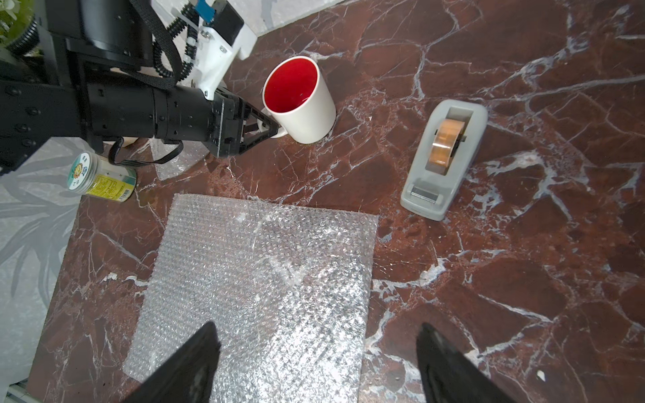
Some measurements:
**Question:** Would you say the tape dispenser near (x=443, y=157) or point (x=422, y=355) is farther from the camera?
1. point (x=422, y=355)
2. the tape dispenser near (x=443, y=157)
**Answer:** 2. the tape dispenser near (x=443, y=157)

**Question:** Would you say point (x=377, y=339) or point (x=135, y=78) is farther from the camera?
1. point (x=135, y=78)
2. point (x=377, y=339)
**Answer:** 2. point (x=377, y=339)

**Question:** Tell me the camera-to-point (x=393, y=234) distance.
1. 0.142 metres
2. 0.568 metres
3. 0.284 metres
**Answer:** 3. 0.284 metres

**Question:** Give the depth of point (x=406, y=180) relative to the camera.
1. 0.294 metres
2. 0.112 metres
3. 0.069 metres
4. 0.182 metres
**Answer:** 1. 0.294 metres

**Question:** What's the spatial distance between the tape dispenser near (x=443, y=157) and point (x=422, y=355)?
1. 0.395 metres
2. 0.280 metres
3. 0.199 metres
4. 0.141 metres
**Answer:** 3. 0.199 metres

